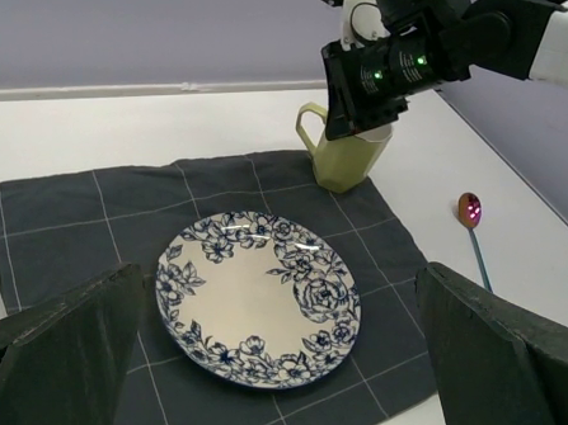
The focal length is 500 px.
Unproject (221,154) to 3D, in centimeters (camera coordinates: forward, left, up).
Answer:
(66.7, 8.3, 7.8)

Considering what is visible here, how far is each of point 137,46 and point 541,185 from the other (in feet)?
2.339

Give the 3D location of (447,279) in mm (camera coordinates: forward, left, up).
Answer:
(123, -41, -17)

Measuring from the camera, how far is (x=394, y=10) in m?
0.430

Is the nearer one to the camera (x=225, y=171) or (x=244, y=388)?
(x=244, y=388)

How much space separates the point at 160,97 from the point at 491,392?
68.8 centimetres

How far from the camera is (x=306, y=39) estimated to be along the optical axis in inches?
31.71

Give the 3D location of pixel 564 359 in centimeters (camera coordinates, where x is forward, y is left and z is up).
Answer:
(7.2, -4.2, -2.2)

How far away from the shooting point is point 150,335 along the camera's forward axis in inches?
18.28

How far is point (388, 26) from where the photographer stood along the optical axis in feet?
1.451

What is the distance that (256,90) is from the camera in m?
0.800

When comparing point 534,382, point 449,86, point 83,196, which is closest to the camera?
point 534,382

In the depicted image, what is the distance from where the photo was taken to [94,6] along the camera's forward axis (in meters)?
0.627

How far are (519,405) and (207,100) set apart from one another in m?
0.703

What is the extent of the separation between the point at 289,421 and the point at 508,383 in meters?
0.394

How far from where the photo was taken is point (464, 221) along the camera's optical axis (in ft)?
2.323

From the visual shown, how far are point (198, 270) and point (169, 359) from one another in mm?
102

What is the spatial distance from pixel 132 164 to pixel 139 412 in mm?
304

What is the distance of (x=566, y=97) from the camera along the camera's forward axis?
81.1 centimetres

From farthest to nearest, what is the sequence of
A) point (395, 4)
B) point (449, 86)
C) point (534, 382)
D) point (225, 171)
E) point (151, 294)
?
point (449, 86) → point (225, 171) → point (151, 294) → point (395, 4) → point (534, 382)

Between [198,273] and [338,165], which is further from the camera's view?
[338,165]

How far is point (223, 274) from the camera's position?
53.0cm

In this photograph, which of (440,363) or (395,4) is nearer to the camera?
(440,363)
